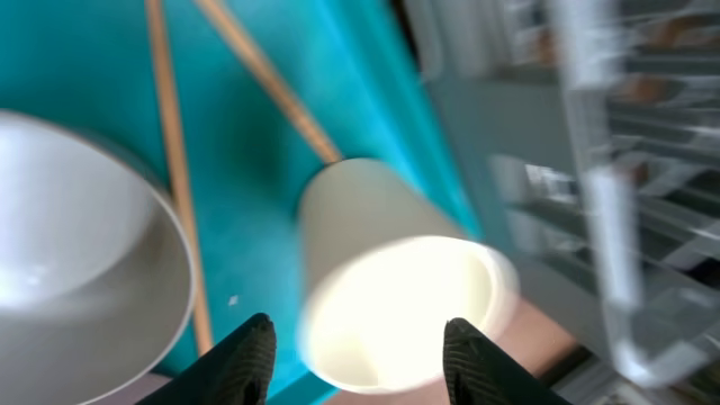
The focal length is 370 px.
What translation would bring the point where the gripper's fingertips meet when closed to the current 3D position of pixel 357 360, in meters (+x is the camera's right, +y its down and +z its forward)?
(0.000, 0.025, 0.041)

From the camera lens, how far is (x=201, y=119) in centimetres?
16.3

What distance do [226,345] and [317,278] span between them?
0.05 metres

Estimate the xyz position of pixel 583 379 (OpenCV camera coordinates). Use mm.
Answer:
(213, 169, 347)

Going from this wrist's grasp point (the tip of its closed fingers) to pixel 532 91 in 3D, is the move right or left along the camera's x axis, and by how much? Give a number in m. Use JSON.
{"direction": "right", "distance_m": 0.055}

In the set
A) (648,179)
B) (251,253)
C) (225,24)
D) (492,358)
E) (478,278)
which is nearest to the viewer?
(492,358)

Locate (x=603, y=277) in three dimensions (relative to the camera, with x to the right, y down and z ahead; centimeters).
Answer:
(9.0, 2.7, 13.4)

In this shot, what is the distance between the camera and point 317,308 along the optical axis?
0.12m

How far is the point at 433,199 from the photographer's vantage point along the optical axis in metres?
0.21

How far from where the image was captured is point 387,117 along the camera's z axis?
0.613 ft

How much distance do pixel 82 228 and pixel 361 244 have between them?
5.27 inches

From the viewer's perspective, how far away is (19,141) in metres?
0.14

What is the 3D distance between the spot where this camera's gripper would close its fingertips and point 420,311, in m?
0.05

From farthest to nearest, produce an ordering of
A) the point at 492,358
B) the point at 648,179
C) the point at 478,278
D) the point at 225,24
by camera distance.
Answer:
the point at 648,179
the point at 225,24
the point at 478,278
the point at 492,358

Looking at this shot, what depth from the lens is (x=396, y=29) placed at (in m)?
0.16

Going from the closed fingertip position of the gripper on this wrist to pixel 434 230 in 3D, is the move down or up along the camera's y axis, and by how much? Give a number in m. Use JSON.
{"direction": "up", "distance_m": 0.025}

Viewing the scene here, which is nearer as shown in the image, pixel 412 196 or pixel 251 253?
pixel 412 196

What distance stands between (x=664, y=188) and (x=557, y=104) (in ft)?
0.63

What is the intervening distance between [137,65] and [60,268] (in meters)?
0.10

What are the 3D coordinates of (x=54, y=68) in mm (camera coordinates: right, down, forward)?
(-120, -53, 141)

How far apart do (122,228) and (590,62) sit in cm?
19.3

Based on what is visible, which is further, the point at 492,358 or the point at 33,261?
the point at 33,261

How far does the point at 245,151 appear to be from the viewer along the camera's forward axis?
17.3cm

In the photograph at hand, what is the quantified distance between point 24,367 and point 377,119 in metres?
0.19

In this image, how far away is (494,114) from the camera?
5.42 inches

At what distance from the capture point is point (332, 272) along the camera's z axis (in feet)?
0.39

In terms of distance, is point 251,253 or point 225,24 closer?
point 225,24
